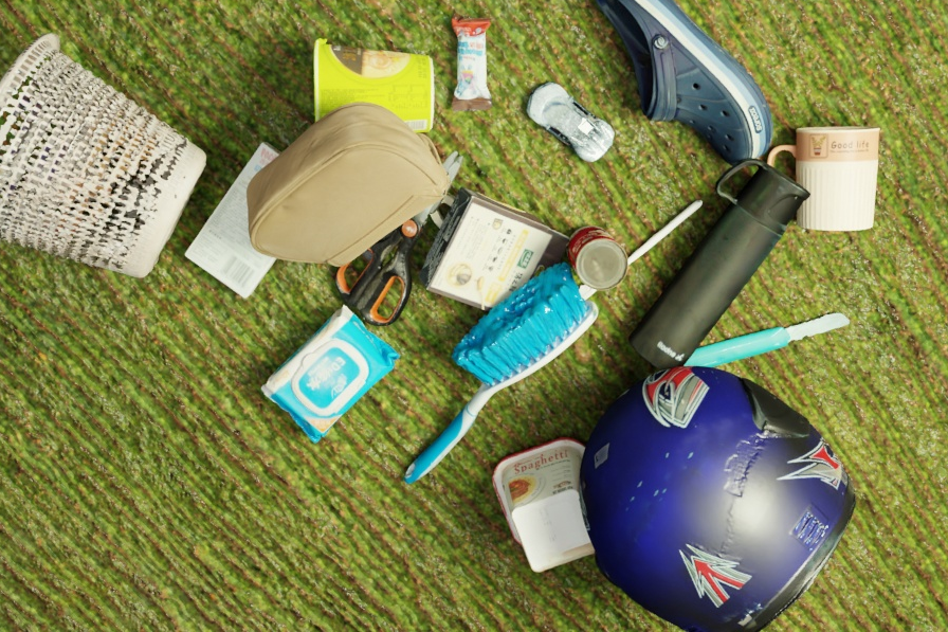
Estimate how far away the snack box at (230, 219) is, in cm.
107.9
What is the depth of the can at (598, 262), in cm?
102.9
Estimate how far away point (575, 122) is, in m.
1.045
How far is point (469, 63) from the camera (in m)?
1.041
